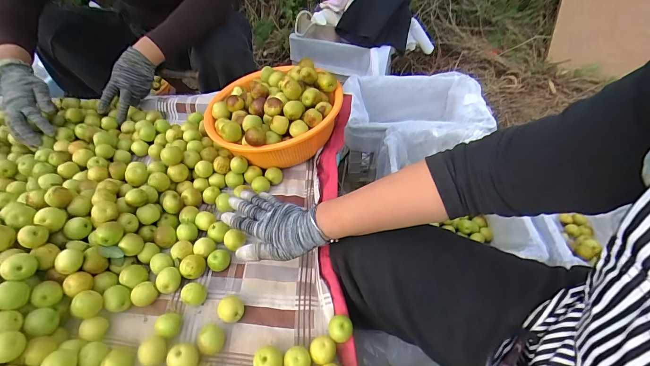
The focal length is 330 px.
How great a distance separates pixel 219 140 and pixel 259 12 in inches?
64.03

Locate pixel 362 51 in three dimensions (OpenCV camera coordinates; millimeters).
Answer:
(155, -550, 1372)

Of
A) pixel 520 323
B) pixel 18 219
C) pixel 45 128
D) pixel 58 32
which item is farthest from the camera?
pixel 58 32

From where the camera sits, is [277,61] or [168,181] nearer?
[168,181]

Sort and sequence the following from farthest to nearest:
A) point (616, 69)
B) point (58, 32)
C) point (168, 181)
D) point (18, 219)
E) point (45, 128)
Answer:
point (616, 69), point (58, 32), point (45, 128), point (168, 181), point (18, 219)

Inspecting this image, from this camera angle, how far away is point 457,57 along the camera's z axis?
1.681 meters

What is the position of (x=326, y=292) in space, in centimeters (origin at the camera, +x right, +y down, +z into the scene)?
(0.2, 14.9, 44.7)

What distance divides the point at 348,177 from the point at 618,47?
156.2 cm

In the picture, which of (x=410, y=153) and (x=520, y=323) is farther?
(x=410, y=153)

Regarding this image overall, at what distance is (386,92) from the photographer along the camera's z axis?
1149mm

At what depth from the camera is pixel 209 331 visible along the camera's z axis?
0.410 m

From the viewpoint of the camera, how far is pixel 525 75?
162.8 cm

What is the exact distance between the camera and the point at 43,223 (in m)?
0.447

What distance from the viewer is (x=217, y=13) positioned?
81.4 centimetres

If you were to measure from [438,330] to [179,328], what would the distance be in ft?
1.081

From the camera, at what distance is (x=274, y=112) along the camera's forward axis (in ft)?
1.861

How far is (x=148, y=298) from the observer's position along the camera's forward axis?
0.456 metres

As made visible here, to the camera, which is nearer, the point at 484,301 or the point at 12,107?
the point at 484,301

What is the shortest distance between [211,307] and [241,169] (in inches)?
9.48

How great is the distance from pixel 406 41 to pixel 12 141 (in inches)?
53.39

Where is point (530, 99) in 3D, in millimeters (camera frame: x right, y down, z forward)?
(927, -376, 1479)

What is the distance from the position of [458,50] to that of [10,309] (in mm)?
1909

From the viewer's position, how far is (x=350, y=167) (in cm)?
107.9
